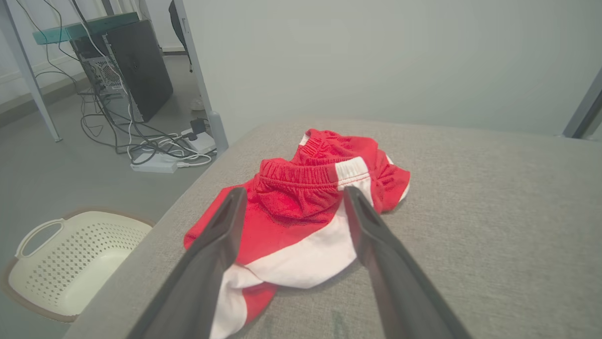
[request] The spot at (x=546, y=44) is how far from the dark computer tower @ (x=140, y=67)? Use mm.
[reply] 1716
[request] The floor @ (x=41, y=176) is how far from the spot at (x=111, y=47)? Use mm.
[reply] 683
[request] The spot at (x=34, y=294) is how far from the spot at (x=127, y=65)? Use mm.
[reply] 1175
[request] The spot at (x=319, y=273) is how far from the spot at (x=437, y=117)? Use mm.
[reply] 601
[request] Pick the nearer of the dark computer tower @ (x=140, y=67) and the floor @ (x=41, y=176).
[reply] floor
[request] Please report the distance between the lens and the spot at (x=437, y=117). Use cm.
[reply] 62.4
